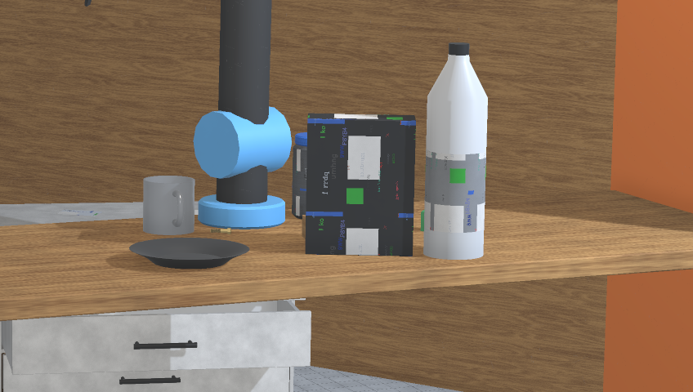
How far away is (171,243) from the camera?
375.8 cm

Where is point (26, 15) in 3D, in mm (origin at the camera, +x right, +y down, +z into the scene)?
(-910, -515, 7361)

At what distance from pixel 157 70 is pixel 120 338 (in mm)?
2043

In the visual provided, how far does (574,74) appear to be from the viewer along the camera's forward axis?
6425 millimetres

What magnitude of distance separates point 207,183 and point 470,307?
0.872 meters

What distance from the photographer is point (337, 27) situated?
6790 mm

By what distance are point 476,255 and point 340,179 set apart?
0.227m

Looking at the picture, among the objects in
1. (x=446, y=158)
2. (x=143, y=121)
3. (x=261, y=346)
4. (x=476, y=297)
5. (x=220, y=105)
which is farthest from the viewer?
(x=143, y=121)

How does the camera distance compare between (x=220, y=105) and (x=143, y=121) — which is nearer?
(x=220, y=105)

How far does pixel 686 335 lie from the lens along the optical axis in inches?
166.62

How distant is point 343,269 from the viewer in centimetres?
366.5

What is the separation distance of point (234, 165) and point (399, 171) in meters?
0.313

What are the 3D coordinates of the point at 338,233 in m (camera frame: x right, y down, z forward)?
(-0.011, 0.054, 3.770)

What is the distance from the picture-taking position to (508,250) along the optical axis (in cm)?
384.1

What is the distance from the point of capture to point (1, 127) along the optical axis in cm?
746.5

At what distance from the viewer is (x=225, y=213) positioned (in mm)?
3965

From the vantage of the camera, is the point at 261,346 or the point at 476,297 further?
the point at 476,297
